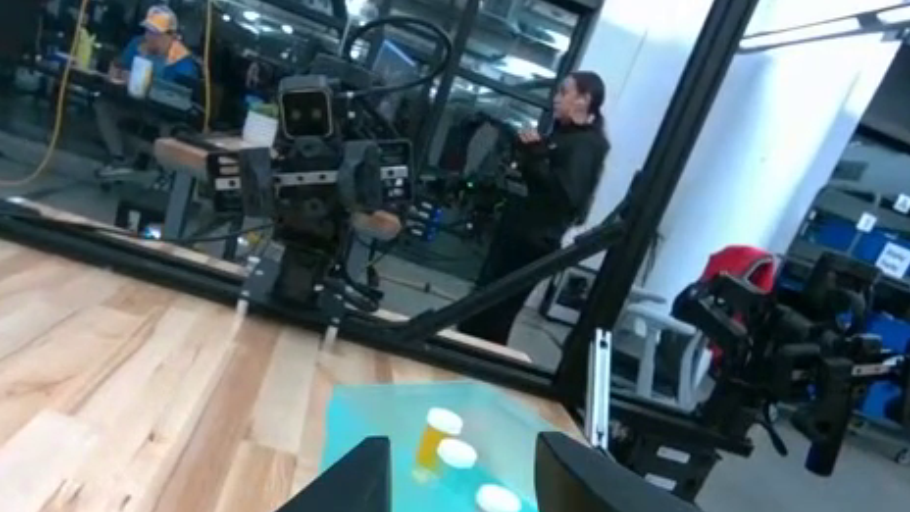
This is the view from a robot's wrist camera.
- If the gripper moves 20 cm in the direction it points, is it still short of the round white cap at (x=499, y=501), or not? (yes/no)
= yes
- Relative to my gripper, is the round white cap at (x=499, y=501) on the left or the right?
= right
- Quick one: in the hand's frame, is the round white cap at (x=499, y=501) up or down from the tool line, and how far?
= down by 16.5 cm
